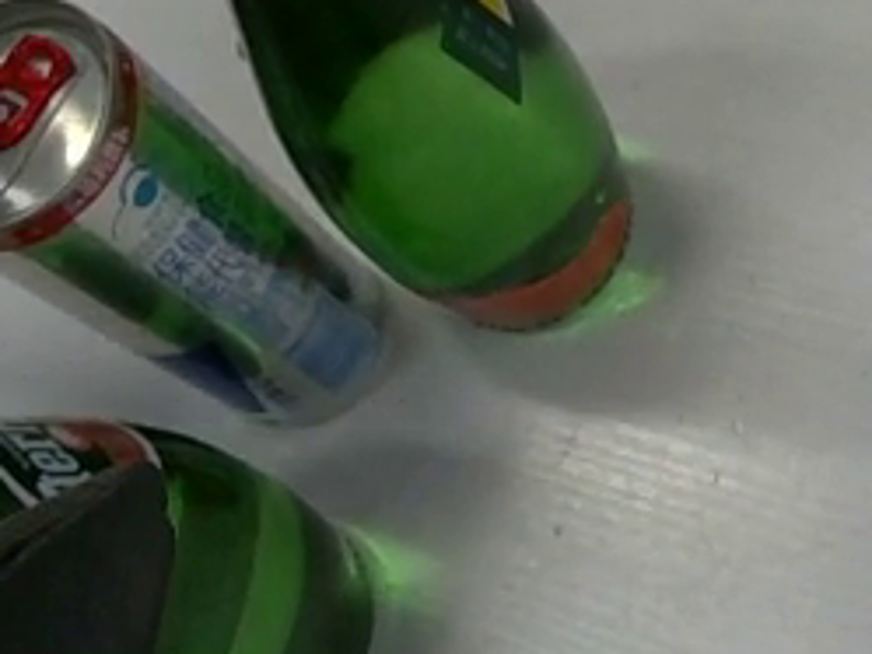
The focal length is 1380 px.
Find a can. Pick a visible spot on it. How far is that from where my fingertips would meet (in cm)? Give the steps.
Where the fingertips would meet: at (546, 507), depth ≈ 14.9 cm
Can: at (131, 222), depth ≈ 26.8 cm
Forward = object depth − fingertip depth = 26.8 − 14.9 = 11.9 cm
Right of the fingertips ≈ -8.5 cm
Down from the fingertips ≈ -4.1 cm
Straight-line distance = √(forward² + right² + down²) = √(11.9² + (-8.5)² + (-4.1)²) = 15.2 cm
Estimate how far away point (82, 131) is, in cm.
25.7
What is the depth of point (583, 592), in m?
0.339
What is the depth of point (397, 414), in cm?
36.8
